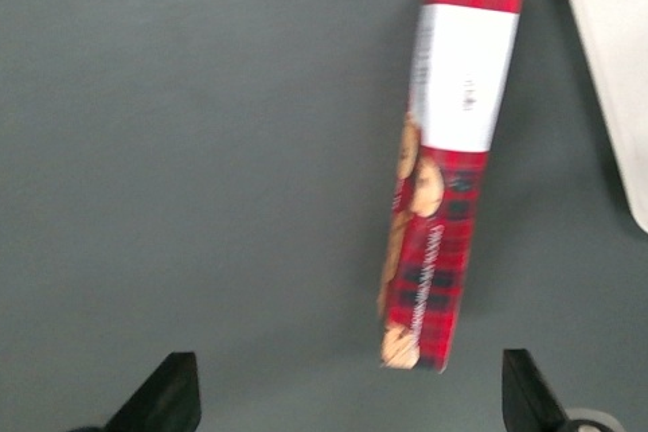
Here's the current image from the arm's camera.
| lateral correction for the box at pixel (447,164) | right |
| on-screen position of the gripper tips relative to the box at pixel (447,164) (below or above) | below |
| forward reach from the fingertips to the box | 12.2 cm |
